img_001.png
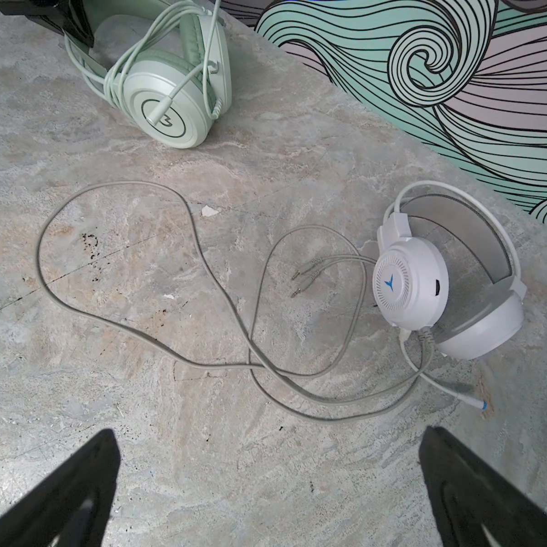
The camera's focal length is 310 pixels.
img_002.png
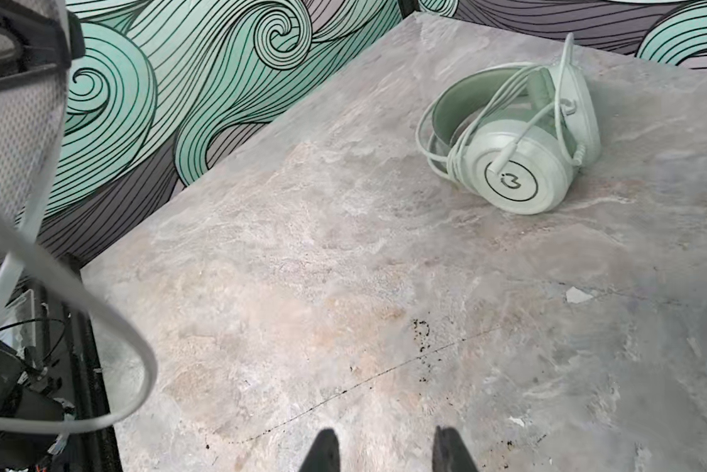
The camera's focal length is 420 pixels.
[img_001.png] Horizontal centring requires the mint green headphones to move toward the right.
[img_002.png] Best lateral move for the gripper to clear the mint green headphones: left.
